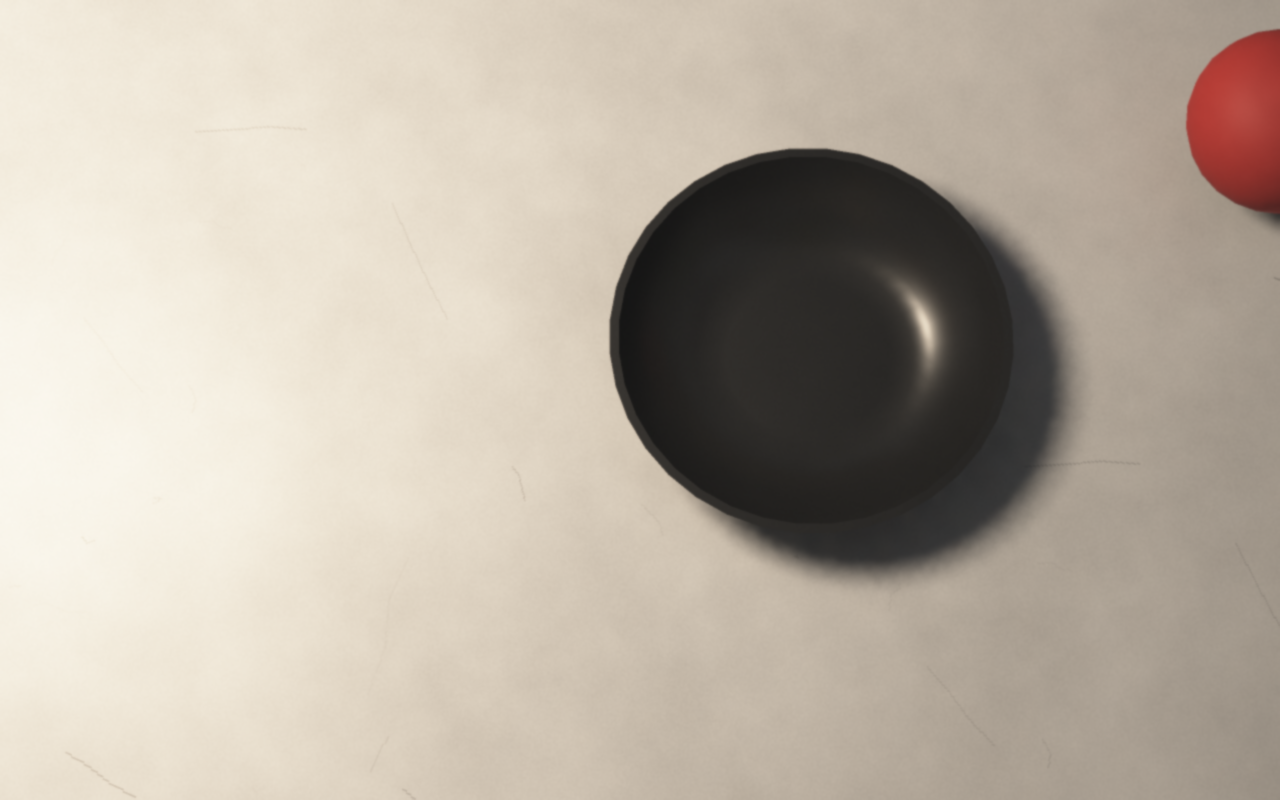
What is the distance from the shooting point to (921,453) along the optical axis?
2.990 ft

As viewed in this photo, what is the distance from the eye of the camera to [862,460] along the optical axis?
0.917 m

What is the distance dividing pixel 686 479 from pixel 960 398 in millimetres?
95

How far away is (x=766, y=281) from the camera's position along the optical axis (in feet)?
3.072

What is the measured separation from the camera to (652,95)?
959 mm

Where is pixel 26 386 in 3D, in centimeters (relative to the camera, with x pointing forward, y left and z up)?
(93.0, 20.1, 0.4)

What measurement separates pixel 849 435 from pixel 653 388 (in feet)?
0.216

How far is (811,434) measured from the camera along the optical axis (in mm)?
922

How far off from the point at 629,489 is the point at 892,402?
0.090 metres

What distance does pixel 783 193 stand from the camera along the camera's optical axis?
933mm

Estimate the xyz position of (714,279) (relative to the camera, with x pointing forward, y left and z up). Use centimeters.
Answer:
(93.5, -2.5, 4.0)

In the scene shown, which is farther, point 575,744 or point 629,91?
point 629,91

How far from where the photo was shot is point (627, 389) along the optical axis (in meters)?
0.903

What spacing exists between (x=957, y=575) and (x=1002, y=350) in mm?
74

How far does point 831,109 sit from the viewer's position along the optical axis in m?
0.958
